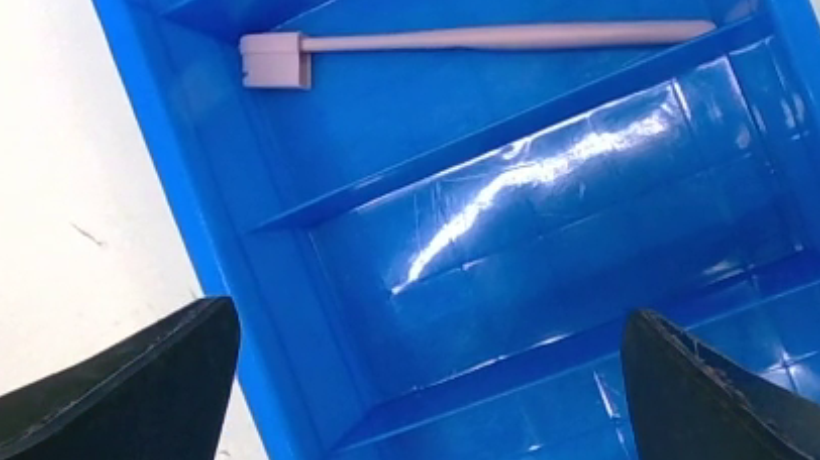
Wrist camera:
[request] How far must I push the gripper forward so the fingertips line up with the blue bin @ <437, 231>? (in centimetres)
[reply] 12.0cm.
